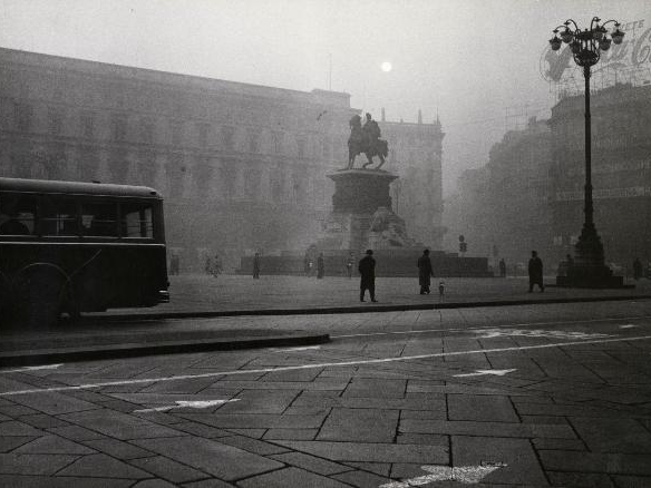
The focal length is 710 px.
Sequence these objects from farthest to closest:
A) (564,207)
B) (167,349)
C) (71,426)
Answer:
(564,207)
(167,349)
(71,426)

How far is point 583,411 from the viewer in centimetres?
508

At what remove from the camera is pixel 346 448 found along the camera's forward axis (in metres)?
4.07

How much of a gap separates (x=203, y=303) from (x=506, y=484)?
14.1 m

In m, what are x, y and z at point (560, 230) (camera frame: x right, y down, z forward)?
(19.31, -1.15, 58.16)

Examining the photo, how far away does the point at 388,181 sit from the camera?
39984 millimetres

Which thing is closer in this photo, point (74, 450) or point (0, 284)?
point (74, 450)

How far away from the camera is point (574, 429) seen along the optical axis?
4.54 metres

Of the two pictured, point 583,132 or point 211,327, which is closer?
point 211,327

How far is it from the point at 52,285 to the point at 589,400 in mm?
9345

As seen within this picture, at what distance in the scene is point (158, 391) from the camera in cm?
590

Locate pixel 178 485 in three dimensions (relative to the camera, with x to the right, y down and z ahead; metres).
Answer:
(-0.70, 1.14, 3.36)

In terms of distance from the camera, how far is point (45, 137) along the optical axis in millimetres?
73765

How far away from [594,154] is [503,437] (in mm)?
57311

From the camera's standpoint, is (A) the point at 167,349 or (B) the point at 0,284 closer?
(A) the point at 167,349

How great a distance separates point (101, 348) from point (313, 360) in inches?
97.3

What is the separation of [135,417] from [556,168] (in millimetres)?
60016

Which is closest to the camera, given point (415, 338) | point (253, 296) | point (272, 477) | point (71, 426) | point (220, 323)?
point (272, 477)

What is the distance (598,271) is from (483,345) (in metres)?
18.1

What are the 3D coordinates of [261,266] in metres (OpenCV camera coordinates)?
(-4.04, 1.44, 44.68)

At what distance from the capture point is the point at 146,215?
1327 cm

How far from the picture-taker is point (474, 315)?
14.3 m

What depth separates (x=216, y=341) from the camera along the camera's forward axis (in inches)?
345
